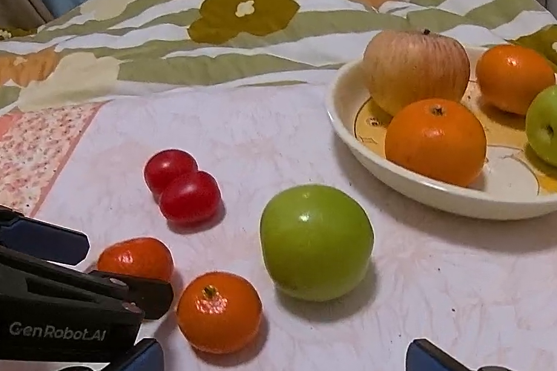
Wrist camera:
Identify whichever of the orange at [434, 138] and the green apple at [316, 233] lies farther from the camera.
The orange.
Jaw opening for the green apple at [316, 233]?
48 millimetres.
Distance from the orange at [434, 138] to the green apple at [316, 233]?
89 millimetres.
